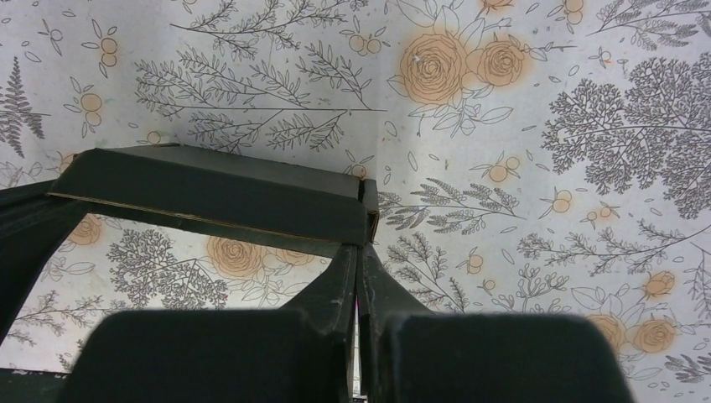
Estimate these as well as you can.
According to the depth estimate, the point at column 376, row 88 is 0.22 m from the camera.
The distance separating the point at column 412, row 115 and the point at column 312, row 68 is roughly 0.07 m.
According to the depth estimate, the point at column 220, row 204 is 0.14 m from the camera.
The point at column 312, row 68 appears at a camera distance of 0.22 m.
